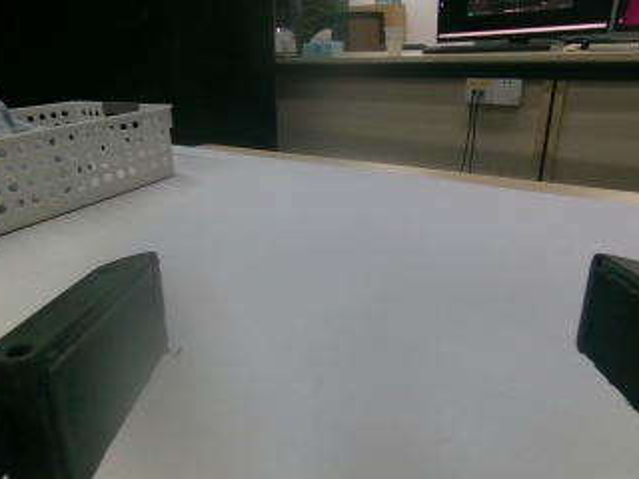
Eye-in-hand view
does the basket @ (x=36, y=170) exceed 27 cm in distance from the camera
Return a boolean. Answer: true
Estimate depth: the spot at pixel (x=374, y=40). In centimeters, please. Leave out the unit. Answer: 197.2
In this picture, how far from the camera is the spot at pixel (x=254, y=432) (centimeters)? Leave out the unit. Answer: 18.5
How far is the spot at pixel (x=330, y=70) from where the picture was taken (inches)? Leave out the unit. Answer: 65.0
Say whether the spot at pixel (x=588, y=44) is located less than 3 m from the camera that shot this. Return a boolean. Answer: true
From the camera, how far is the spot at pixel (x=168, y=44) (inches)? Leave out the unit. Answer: 43.7
